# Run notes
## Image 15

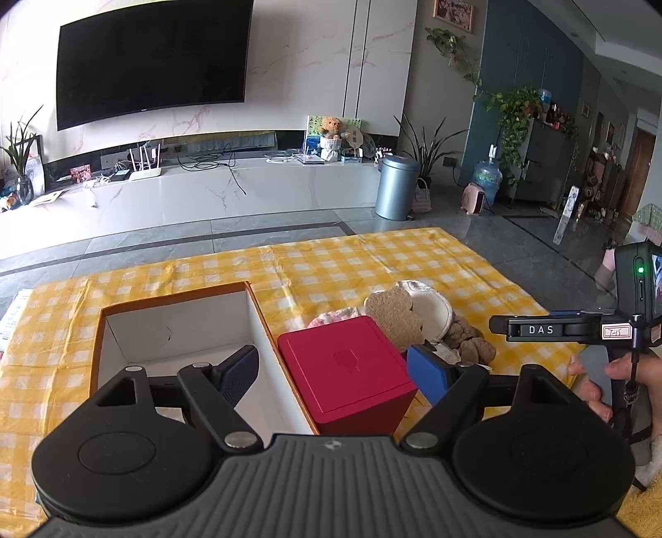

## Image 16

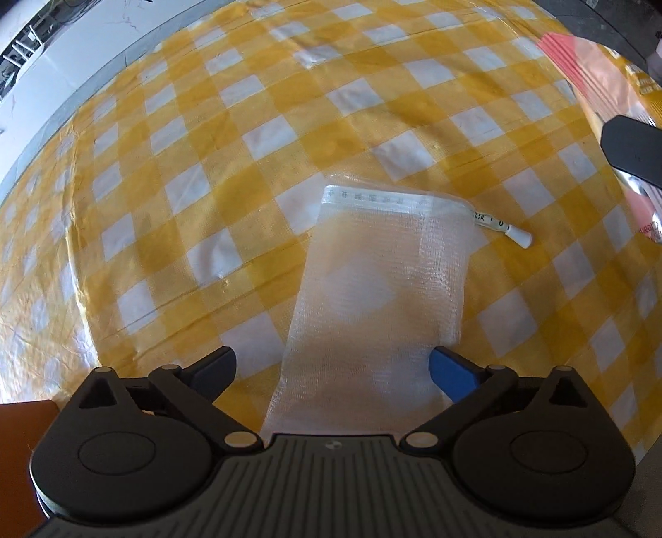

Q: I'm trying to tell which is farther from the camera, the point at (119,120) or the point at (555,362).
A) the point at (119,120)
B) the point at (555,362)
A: A) the point at (119,120)
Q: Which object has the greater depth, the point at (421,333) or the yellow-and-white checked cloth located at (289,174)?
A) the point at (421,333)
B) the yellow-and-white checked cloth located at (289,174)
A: B) the yellow-and-white checked cloth located at (289,174)
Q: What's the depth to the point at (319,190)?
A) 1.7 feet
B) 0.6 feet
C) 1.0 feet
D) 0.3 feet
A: B) 0.6 feet
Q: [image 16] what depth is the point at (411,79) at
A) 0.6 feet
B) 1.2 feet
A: A) 0.6 feet
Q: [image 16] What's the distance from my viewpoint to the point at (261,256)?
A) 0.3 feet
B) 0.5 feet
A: B) 0.5 feet
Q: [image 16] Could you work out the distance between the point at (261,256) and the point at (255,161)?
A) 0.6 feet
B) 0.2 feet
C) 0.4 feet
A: B) 0.2 feet
